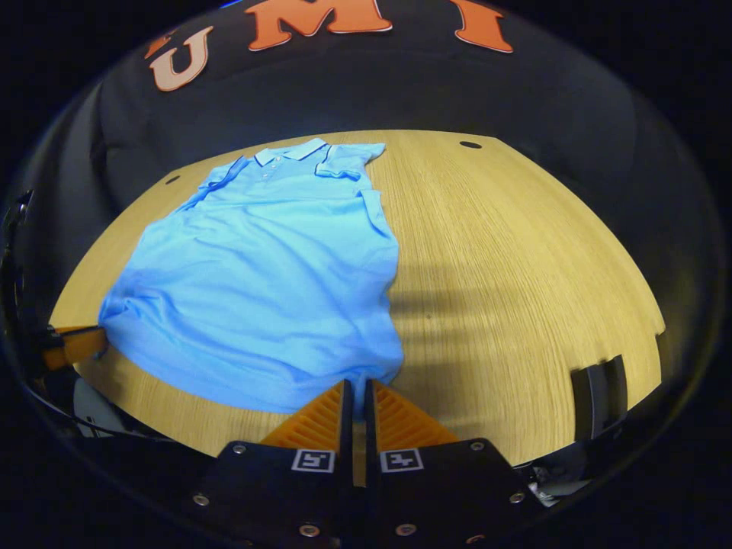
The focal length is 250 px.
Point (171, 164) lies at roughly 53.0 cm from the camera.
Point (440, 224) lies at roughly 24.7 cm from the camera.
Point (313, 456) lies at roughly 6.0 cm from the camera.
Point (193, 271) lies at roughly 20.2 cm from the camera.
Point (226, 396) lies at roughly 13.0 cm from the camera.
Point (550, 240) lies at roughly 22.3 cm from the camera.
